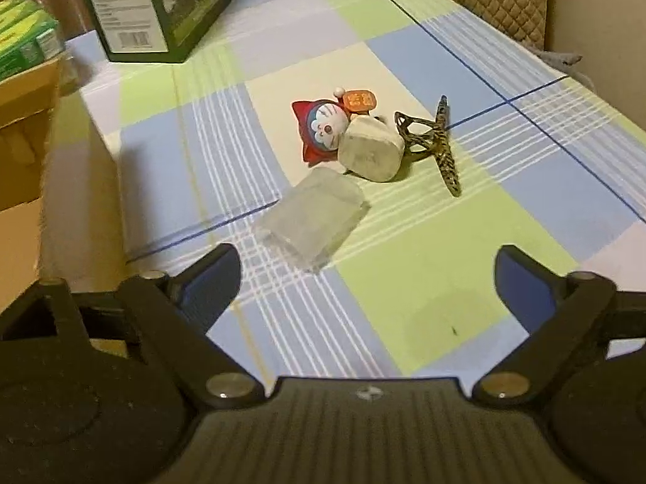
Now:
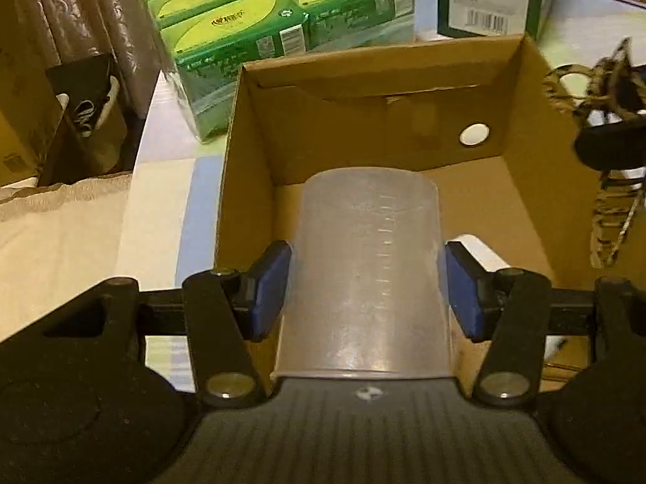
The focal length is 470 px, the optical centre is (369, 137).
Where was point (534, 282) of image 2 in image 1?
on the gripper
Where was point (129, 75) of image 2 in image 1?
out of view
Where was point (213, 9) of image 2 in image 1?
out of view
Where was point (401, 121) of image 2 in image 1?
[6, 155]
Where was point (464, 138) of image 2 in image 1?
hidden
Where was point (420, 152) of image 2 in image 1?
[37, 178]
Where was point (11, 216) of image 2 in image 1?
out of view
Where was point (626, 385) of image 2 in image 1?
on the gripper
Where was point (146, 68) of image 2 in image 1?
out of view
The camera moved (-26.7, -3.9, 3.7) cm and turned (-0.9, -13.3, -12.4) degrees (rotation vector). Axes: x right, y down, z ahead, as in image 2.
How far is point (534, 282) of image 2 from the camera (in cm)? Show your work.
Match in image 1: it moves with the camera, so can't triangulate
Estimated depth ~ 9.5 cm
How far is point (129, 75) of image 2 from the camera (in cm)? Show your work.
Match in image 1: out of view, so can't triangulate
Estimated depth ~ 148.3 cm
